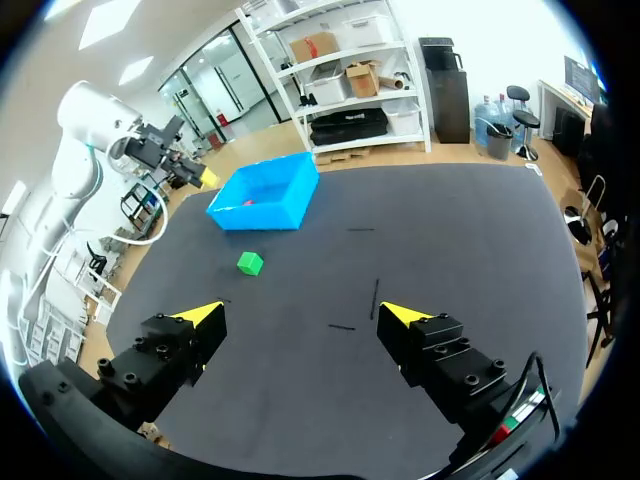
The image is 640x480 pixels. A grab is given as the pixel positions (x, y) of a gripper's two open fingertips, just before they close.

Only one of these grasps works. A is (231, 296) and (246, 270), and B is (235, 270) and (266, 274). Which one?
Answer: B

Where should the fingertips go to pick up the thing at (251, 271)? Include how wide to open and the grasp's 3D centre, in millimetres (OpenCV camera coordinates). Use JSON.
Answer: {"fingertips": [[245, 279], [260, 253]], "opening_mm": 57, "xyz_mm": [-100, 60, 374]}

